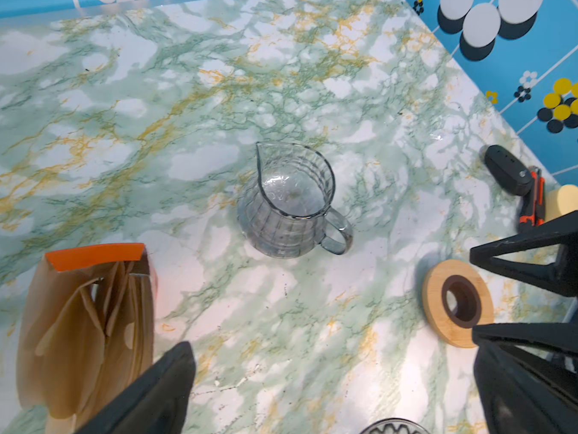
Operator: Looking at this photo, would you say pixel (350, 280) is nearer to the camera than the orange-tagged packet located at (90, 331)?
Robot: No
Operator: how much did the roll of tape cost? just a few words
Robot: can't tell from the photo
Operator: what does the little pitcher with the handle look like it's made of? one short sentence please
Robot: it looks like it's made of clear, slightly grey-tinted glass or plastic.
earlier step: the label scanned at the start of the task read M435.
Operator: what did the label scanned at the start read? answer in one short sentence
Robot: the label read M435.
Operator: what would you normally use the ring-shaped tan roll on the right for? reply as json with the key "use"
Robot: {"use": "sticking or sealing things together"}
